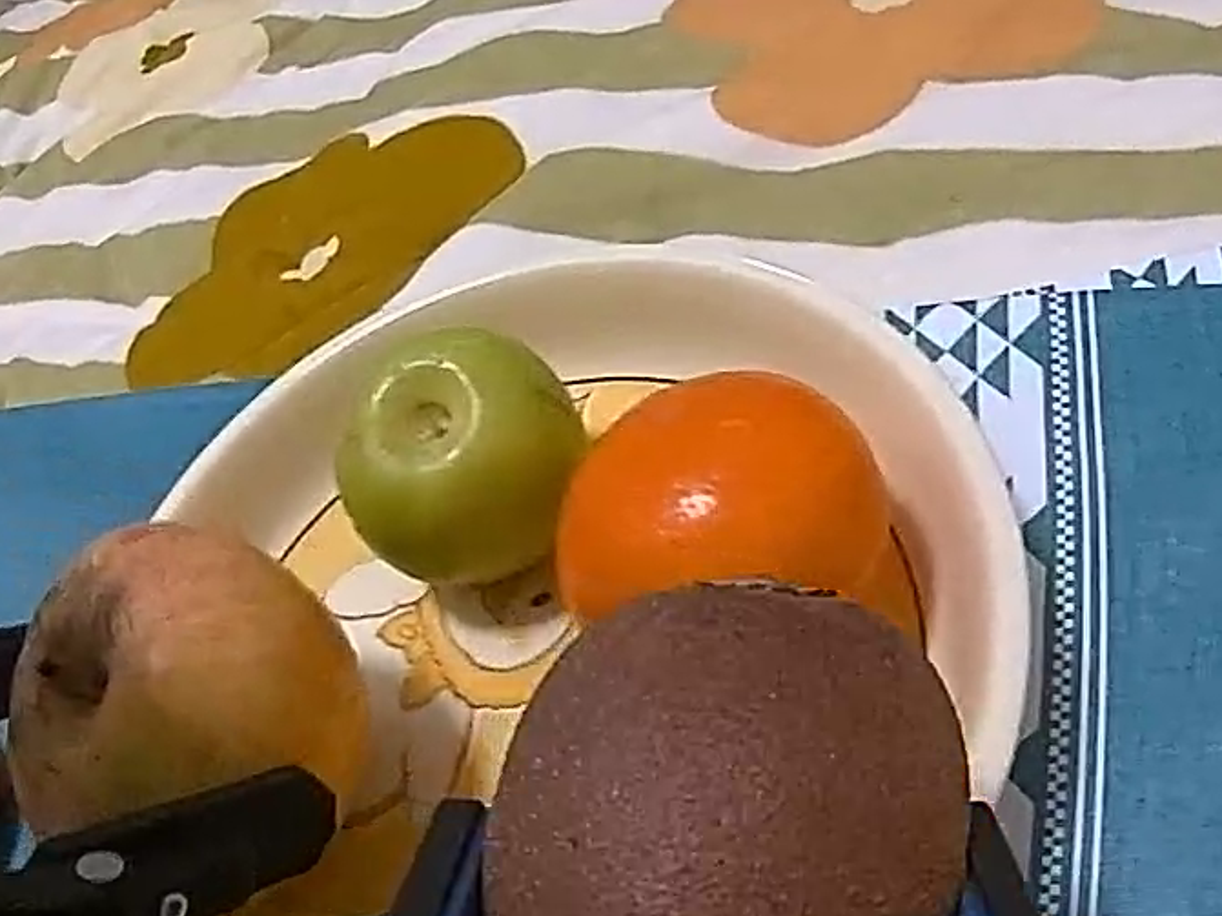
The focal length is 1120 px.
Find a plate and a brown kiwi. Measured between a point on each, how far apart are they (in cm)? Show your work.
Plate: pixel (978, 530), depth ≈ 18.5 cm
Brown kiwi: pixel (733, 895), depth ≈ 9.0 cm
Difference across the image ≈ 5.4 cm
Depth difference = 18.5 − 9.0 = 9.5 cm
Total distance = √(difference across the image² + depth difference²) = √(5.4² + 9.5²) = 10.9 cm
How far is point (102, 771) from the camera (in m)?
0.161
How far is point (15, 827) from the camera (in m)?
0.249
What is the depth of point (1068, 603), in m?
0.207
